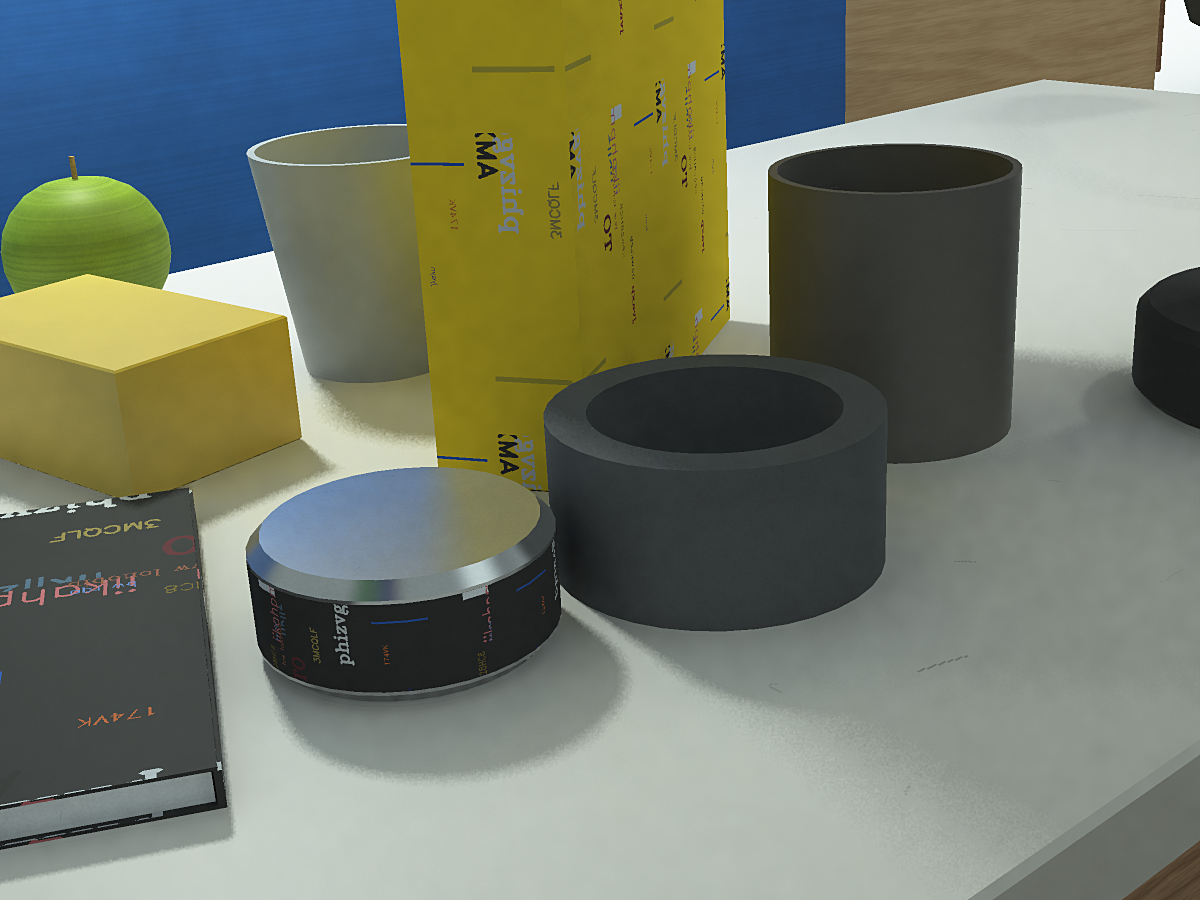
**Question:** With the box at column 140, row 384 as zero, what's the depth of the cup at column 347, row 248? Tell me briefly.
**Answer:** The gap is 9.2 cm.

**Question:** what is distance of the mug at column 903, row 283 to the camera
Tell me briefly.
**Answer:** 53.7 cm from the camera.

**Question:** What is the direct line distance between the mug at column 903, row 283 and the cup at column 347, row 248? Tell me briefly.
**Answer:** I'd say 22.7 cm.

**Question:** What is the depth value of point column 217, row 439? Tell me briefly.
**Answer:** Looks like 58.0 cm.

